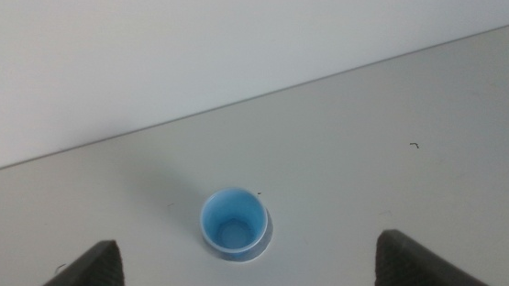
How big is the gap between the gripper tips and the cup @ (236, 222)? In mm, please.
393mm
